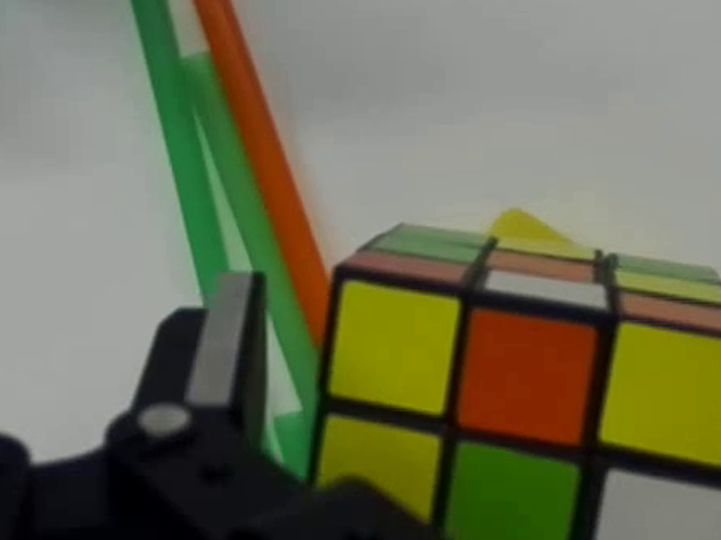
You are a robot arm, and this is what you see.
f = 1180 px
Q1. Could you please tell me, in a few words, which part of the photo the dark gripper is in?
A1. The lower left

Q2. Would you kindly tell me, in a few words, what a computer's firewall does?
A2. Blocks unwanted network traffic

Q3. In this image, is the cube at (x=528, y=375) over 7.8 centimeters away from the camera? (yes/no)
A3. Yes.

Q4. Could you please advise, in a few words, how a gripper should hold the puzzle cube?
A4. Gently, by two opposite faces

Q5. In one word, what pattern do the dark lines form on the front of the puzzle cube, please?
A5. Grid

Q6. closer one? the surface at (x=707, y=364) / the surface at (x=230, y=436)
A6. The surface at (x=230, y=436).

